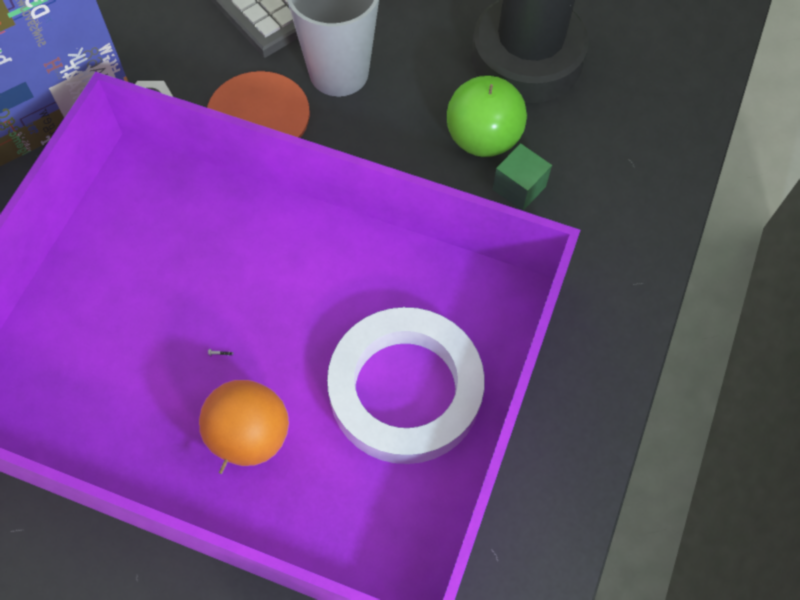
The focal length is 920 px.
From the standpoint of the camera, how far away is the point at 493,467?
0.594m

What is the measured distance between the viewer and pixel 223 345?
0.706 m

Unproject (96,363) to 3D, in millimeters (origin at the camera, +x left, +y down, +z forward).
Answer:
(231, 48, 699)

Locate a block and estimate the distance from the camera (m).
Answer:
(521, 177), 0.741 m

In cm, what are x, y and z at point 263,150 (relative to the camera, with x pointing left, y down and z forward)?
(10.8, -11.8, 72.7)

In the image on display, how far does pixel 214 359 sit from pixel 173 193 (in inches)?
6.14

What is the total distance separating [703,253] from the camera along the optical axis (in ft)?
5.176

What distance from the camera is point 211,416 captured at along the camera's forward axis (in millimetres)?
623

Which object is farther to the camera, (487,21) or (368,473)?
(487,21)

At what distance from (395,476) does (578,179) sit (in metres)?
0.300

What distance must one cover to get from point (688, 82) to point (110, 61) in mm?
503

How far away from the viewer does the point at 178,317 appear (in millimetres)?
716

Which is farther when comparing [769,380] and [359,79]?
[769,380]

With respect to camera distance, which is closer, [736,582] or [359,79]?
[359,79]

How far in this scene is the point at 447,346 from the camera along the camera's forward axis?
0.682m

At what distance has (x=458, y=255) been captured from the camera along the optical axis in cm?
74.2

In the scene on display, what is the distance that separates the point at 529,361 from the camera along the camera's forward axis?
24.64 inches

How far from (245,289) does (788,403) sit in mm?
694
